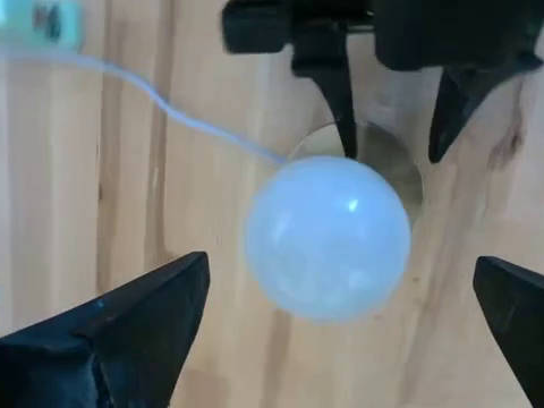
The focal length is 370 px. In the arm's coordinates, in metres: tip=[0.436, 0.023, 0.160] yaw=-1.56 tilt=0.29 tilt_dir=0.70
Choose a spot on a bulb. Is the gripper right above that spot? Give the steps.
Bulb: pixel (313, 275)
Going straight down, the gripper lands at: (336, 259)
Offset right in the picture ≈ -0.007 m
Offset up in the picture ≈ -0.005 m
Picture right, in the arm's axes = (cos(yaw), sin(yaw)) = (cos(-1.56), sin(-1.56)) = (0.011, -1.000)
Picture up, in the arm's axes = (-sin(yaw), cos(yaw)) = (1.000, 0.011)
Move = offset right * picture right + offset up * picture up = -0.007 * (0.011, -1.000) + (-0.005) * (1.000, 0.011) = (-0.005, 0.007) m
Goal = tip + move = (0.436, 0.023) + (-0.005, 0.007) = (0.431, 0.030) m
Length of the move = sqrt((-0.005)^2 + 0.007^2) = 0.009 m
Lined up (within 0.02 m)? 0.009 < 0.02, so yes
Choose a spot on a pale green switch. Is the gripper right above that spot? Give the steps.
Pale green switch: pixel (34, 23)
Going straight down, the gripper lands at: (336, 259)
Offset right in the picture ≈ -0.221 m
Offset up in the picture ≈ 0.129 m
Picture right, in the arm's axes = (cos(yaw), sin(yaw)) = (cos(-1.56), sin(-1.56)) = (0.011, -1.000)
Picture up, in the arm's axes = (-sin(yaw), cos(yaw)) = (1.000, 0.011)
Move = offset right * picture right + offset up * picture up = -0.221 * (0.011, -1.000) + 0.129 * (1.000, 0.011) = (0.127, 0.222) m
Goal = tip + move = (0.436, 0.023) + (0.127, 0.222) = (0.563, 0.245) m
Length of the move = sqrt(0.127^2 + 0.222^2) = 0.256 m
Lined up (within 0.02 m)? 0.256 >= 0.02, so no
